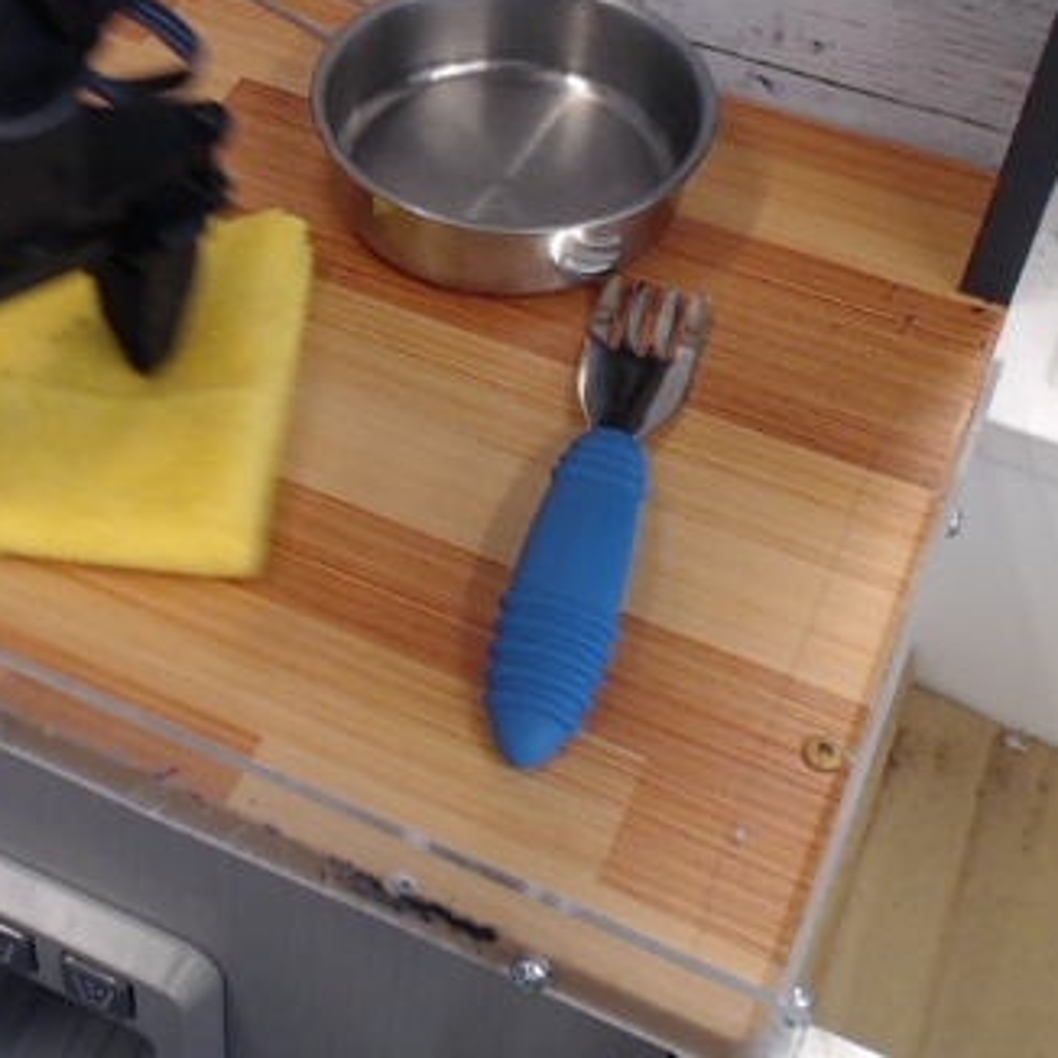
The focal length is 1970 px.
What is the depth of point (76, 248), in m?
0.425
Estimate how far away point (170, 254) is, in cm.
42.8
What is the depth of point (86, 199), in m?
0.406
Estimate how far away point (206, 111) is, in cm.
42.3
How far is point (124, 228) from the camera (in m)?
0.429
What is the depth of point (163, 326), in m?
0.449
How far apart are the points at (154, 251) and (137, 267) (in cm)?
1.4
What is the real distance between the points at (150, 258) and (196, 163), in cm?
2.3
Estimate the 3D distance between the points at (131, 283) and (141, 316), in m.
0.008
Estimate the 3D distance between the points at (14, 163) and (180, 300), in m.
0.072
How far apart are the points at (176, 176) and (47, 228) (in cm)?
3.6
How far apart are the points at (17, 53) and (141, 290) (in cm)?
10.0
